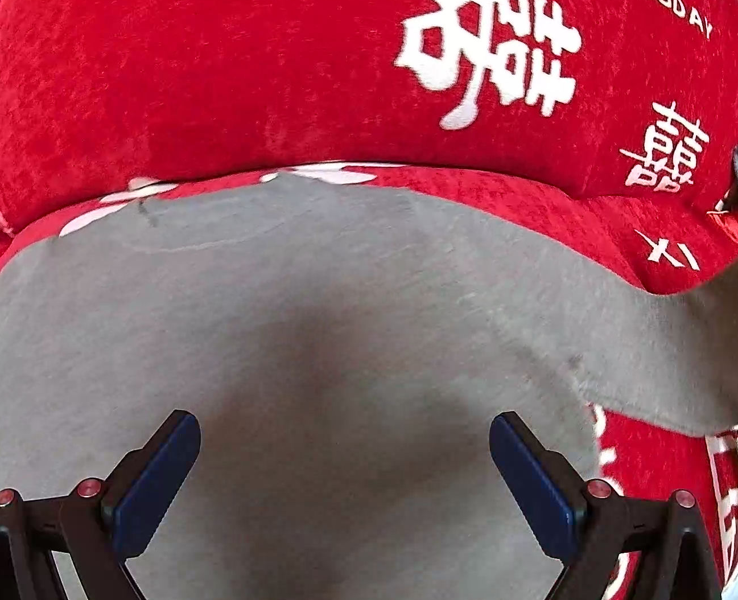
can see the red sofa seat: yes
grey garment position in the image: 284,323
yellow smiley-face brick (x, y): not found
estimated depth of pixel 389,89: 0.250 m
